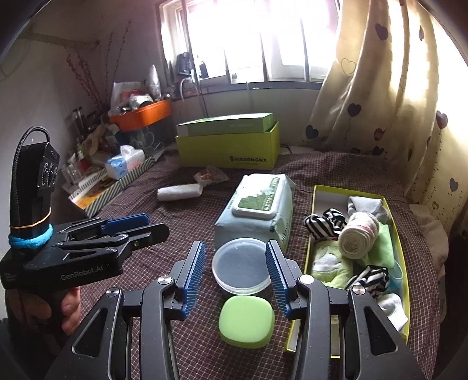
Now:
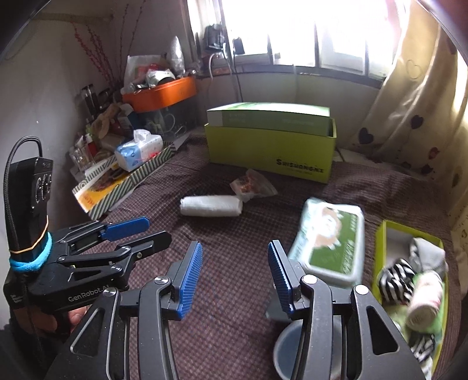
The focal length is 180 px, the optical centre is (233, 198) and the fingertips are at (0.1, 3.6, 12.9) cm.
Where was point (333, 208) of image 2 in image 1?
[260, 175]
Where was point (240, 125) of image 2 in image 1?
[201, 134]
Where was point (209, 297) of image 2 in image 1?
[176, 250]
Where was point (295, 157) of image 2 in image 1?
[243, 152]
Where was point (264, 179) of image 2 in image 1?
[220, 171]
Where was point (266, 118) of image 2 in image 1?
[219, 126]
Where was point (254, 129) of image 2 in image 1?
[211, 135]
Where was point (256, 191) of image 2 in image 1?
[213, 179]
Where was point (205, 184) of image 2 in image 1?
[176, 180]
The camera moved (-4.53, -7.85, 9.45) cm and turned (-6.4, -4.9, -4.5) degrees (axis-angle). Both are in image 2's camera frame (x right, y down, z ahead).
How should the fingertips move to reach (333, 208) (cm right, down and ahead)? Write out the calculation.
Match in image 1: (260, 175)
Lens distortion: too large to triangulate
Depth by eye ≈ 19.3 cm
Right of the camera ≈ 12.0 cm
Down from the camera ≈ 1.2 cm
Offset = (right, down, depth) − fingertips = (12.0, 1.2, 19.3) − (0.1, 3.6, 12.9) = (11.9, -2.4, 6.4) cm
Between the fingers? no
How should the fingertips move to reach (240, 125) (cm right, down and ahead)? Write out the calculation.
Match in image 1: (201, 134)
Lens distortion: too large to triangulate
Depth by eye ≈ 33.0 cm
Right of the camera ≈ 1.2 cm
Down from the camera ≈ -14.2 cm
Offset = (right, down, depth) − fingertips = (1.2, -14.2, 33.0) − (0.1, 3.6, 12.9) = (1.1, -17.8, 20.1) cm
Between the fingers? no
